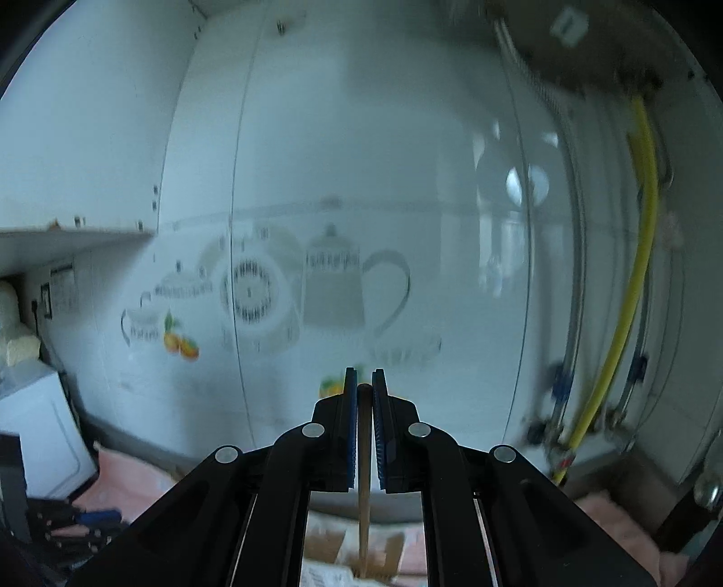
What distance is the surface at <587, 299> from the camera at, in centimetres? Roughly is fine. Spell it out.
Twenty-six centimetres.
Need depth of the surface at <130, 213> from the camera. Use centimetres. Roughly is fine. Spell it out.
Twenty-three centimetres.
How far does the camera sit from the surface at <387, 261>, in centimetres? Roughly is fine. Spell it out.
Twenty-seven centimetres.
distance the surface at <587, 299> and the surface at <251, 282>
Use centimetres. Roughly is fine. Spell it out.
Forty centimetres.
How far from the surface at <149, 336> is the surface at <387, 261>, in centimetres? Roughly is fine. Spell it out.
Thirty-four centimetres.
